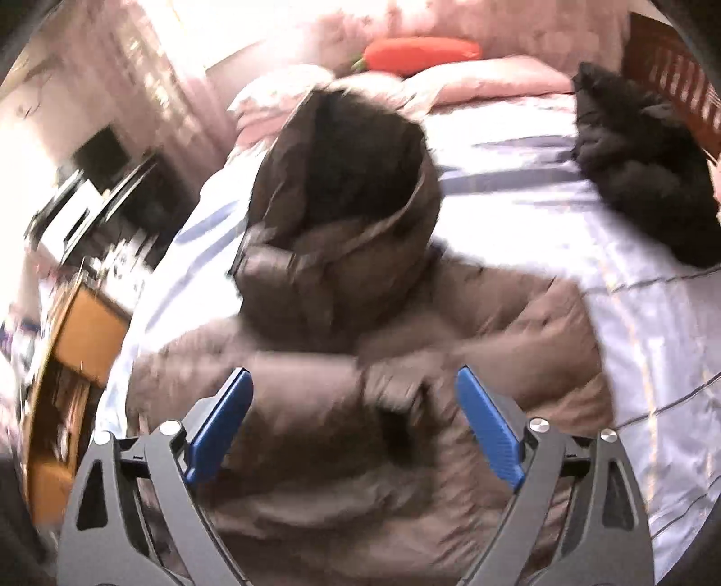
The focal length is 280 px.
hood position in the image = 343,180
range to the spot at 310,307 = 26.2 cm
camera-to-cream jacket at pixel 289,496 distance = not in frame
